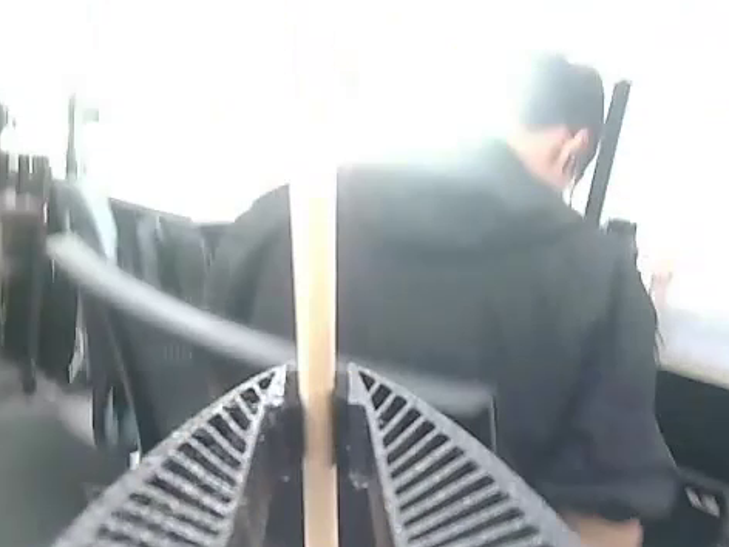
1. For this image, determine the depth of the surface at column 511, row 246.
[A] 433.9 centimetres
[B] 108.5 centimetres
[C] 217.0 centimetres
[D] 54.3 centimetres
D
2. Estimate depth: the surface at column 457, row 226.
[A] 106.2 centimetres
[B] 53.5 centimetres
B
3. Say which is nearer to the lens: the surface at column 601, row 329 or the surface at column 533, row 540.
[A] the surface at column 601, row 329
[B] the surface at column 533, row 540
B
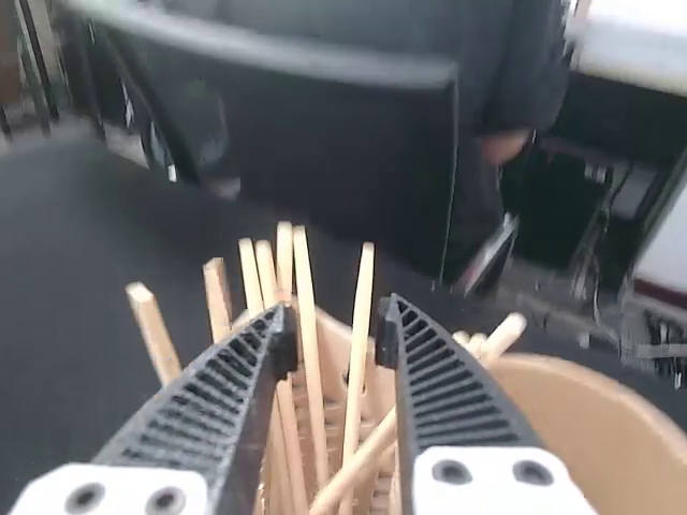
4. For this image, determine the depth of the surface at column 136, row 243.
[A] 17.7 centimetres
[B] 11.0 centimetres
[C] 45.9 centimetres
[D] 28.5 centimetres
C
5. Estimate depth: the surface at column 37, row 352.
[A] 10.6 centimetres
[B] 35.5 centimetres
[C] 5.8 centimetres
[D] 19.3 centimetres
B
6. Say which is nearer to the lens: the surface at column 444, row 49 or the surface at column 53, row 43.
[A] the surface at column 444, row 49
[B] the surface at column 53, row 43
A
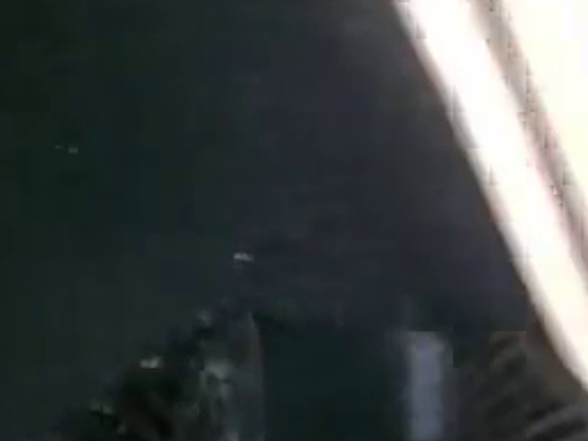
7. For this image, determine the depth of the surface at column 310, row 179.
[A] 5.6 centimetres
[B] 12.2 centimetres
B
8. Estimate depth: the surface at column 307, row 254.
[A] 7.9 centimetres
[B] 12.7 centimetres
B
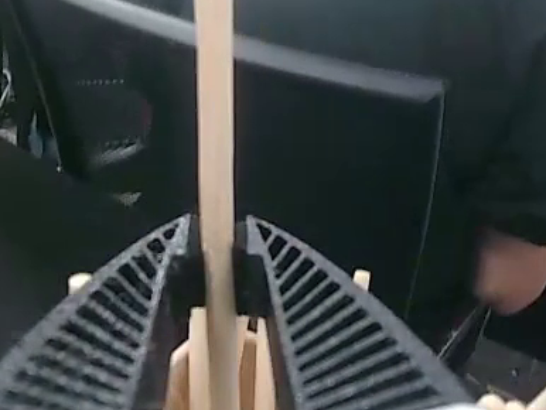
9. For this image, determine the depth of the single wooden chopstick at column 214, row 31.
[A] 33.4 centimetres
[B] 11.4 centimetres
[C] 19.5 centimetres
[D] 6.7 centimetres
B
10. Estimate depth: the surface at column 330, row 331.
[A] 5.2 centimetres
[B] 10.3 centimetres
B
